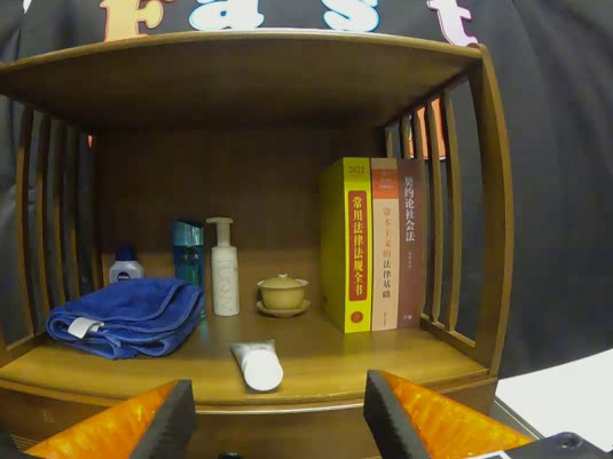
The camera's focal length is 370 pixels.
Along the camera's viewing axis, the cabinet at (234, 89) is 43 centimeters out.
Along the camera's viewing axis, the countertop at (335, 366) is 37 centimeters out.
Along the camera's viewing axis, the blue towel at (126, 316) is 39 centimeters out.
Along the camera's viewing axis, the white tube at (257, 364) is 32 centimeters out.
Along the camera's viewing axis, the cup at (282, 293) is 59 centimeters out.
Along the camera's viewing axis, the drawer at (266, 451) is 29 centimeters out.
